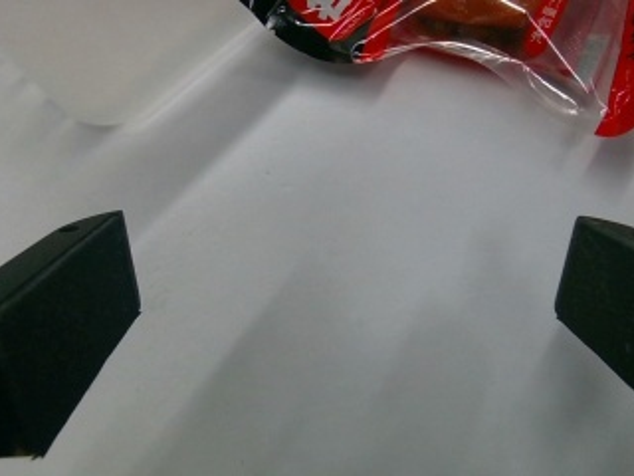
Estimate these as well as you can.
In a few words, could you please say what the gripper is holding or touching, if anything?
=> Nothing at all
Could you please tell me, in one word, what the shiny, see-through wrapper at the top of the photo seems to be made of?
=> Plastic
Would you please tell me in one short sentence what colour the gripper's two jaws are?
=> The gripper's jaws are black.
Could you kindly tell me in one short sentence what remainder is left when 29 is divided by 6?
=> The remainder is 5.
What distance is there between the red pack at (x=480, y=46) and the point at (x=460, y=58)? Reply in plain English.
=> Close to 1.9 centimeters.
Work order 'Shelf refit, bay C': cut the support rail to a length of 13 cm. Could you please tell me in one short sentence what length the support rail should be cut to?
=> The support rail should be cut to 13 cm.
